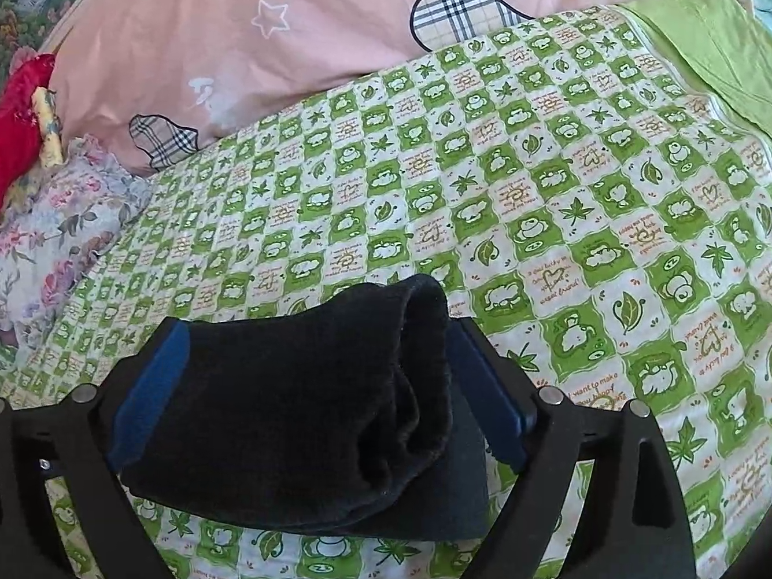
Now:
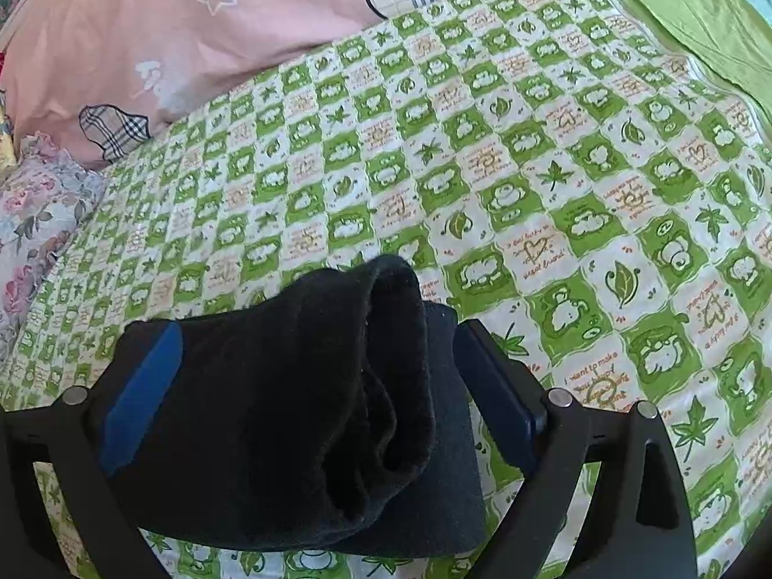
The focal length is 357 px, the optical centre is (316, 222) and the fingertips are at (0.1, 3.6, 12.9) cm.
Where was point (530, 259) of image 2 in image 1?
[547, 287]
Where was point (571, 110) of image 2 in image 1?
[596, 150]
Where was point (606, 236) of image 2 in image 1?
[617, 269]
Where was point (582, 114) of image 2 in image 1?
[606, 153]
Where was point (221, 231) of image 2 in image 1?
[266, 244]
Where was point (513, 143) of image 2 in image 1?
[540, 179]
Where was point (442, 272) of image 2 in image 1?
[469, 295]
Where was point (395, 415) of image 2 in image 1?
[418, 409]
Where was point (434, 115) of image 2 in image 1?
[471, 148]
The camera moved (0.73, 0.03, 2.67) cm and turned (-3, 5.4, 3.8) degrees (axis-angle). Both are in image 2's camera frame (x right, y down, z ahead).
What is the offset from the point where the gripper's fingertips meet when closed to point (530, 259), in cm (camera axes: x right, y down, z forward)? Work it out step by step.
Same point in image 1: (547, 287)
Lens distortion: too large to triangulate
Estimated depth ≈ 18.1 cm
Right of the camera ≈ 12.5 cm
Down from the camera ≈ 2.1 cm
Offset = (right, down, depth) − fingertips = (12.5, 2.1, 18.1) − (0.1, 3.6, 12.9) = (12.4, -1.5, 5.2) cm
If I closed now, would that point be between the fingertips? no
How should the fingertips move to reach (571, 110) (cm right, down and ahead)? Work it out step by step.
Same point in image 1: (596, 150)
Lens distortion: too large to triangulate
Estimated depth ≈ 22.5 cm
Right of the camera ≈ 20.7 cm
Down from the camera ≈ -9.1 cm
Offset = (right, down, depth) − fingertips = (20.7, -9.1, 22.5) − (0.1, 3.6, 12.9) = (20.6, -12.7, 9.6) cm
If I closed now, would that point be between the fingertips? no
